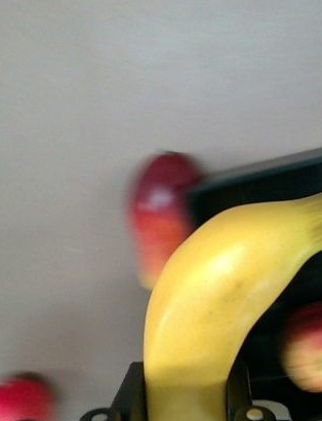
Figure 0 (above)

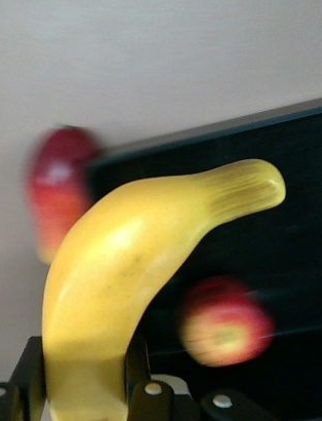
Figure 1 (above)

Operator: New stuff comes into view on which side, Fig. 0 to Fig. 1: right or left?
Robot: right
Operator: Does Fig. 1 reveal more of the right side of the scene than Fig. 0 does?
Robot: yes
